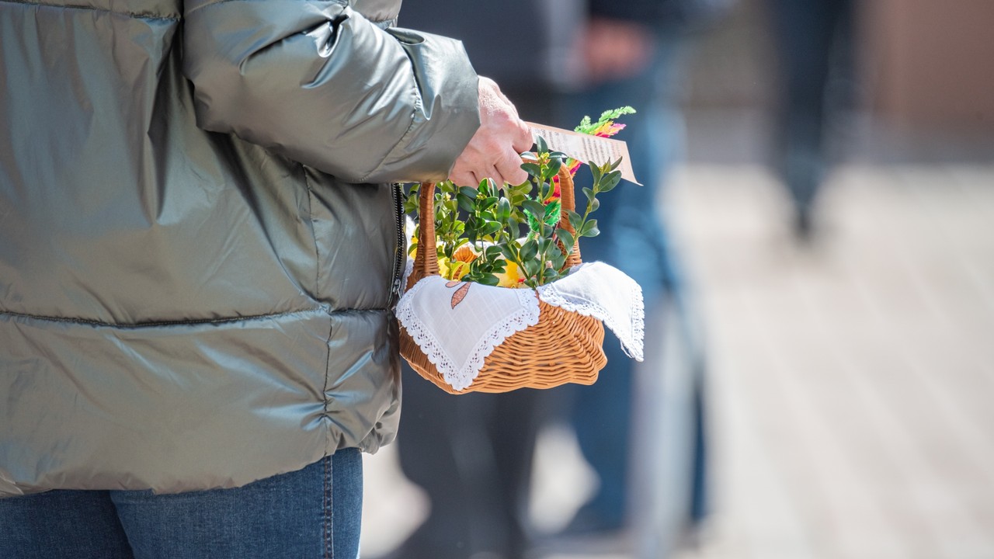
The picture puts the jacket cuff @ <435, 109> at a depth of 1.41 m.
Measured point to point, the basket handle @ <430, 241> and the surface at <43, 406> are 0.38 m apart.
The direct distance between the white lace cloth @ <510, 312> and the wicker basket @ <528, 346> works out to 0.04 m.
